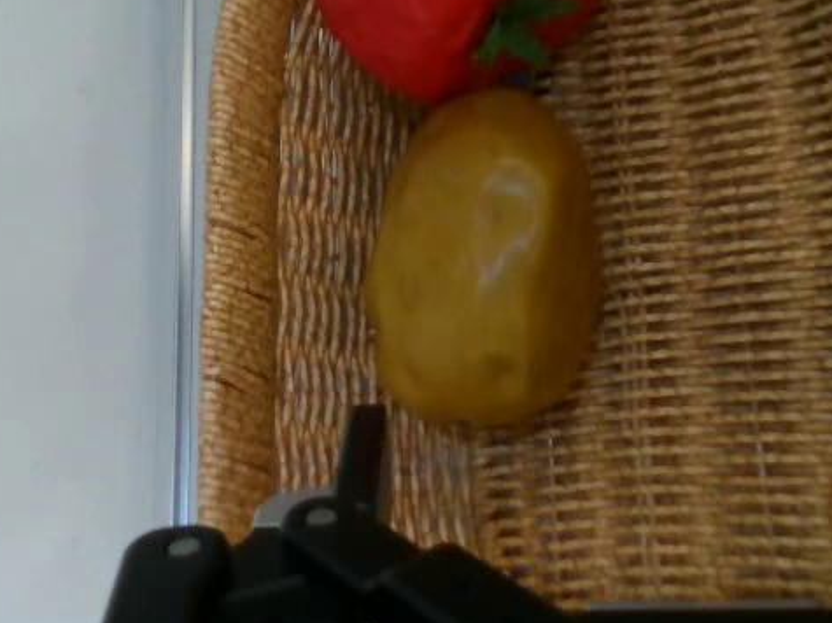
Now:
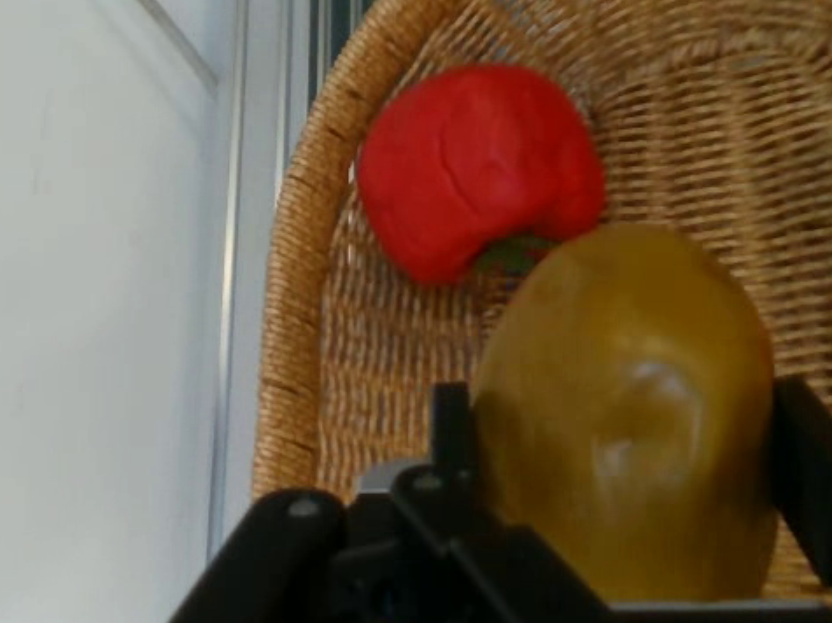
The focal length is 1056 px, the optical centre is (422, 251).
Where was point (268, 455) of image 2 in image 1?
[219, 307]
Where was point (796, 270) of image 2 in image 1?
[828, 69]
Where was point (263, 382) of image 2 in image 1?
[210, 222]
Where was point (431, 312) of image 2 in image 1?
[405, 144]
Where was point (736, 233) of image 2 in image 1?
[757, 30]
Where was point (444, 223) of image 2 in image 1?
[411, 28]
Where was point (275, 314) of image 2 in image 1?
[221, 144]
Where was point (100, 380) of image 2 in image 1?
[50, 240]
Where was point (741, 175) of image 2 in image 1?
out of view
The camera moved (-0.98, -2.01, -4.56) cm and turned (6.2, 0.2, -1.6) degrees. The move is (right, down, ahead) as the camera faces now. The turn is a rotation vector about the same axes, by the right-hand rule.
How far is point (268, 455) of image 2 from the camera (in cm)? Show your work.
In image 1: (219, 307)
Lens distortion: small
Without the rotation = (219, 307) rotated by (-6.2, -0.2, 1.6) degrees = (210, 417)
Disparity in x = 210 - 268 = -58 px
Pixels from centre = 210 - 422 = -212 px
Depth = (focal length * move right - pixels from centre * move ahead) / disparity = (1056 * (-0.98) - (-212) * (-4.56)) / (-58) = (-1034.88 - 966.72) / (-58) = -2001.6 / (-58) = 34.5 cm
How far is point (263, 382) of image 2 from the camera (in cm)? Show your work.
In image 1: (210, 222)
Lens distortion: small
Without the rotation = (210, 222) rotated by (-6.2, -0.2, 1.6) degrees = (205, 330)
Disparity in x = 205 - 263 = -58 px
Pixels from centre = 205 - 422 = -217 px
Depth = (focal length * move right - pixels from centre * move ahead) / disparity = (1056 * (-0.98) - (-217) * (-4.56)) / (-58) = (-1034.88 - 989.52) / (-58) = -2024.4 / (-58) = 34.9 cm
